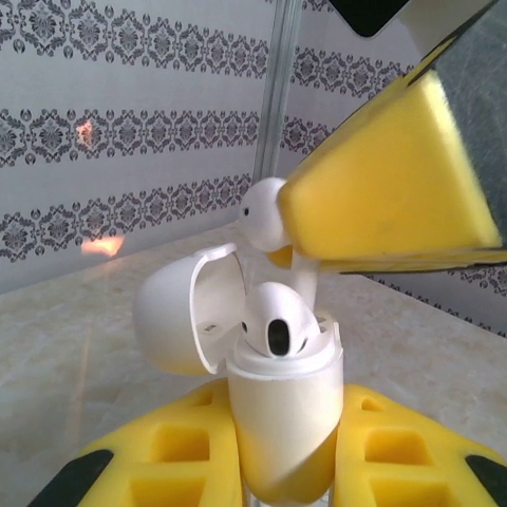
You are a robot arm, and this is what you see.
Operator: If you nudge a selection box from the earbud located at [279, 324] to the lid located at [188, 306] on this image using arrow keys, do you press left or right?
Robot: left
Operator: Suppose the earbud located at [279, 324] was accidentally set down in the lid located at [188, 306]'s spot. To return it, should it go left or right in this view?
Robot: right
